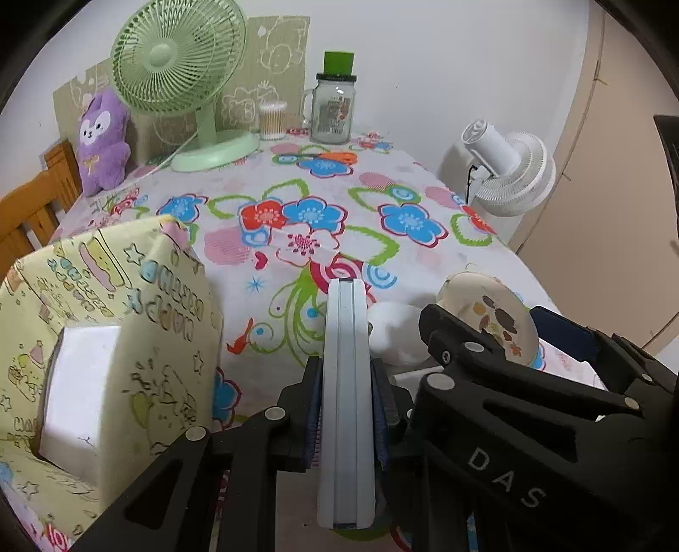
### How far is the flat white case at pixel column 346, row 340 from me, looking through this camera? In inches, please. Just the number.
4.6

### Of the container at pixel column 487, row 314 and the surface at column 338, row 402, which sits deeper in the scene?
container at pixel column 487, row 314

### Compute the depth of the cotton-swab tub at pixel column 272, row 120 in camera coordinates. In inches, please. Just the number.
16.0

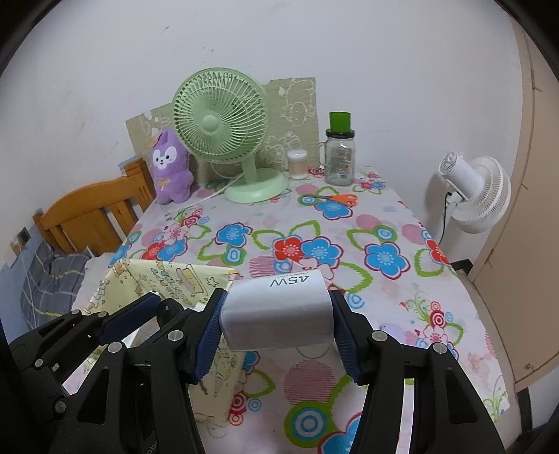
### How far is the surface at column 184, row 69 from me, looking through this camera? In inches, please. Just the number.
16.7

### Of the white charger at pixel column 278, row 311 and the purple plush toy at pixel column 171, row 168, which sits deeper in the scene?
purple plush toy

### Compute the depth of the surface at column 292, row 92 in camera coordinates. In inches, please. Just the number.
19.6

